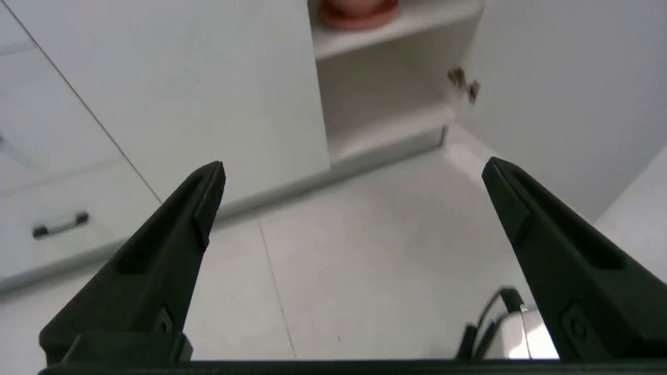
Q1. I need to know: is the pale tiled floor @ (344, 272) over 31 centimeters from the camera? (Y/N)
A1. Y

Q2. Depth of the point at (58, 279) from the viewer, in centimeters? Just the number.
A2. 81.7

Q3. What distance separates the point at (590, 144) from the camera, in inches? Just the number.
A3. 24.2

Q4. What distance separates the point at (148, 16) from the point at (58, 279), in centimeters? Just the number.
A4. 70.3

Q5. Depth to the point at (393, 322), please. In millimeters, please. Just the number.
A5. 686

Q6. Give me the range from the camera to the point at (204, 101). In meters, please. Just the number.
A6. 0.597

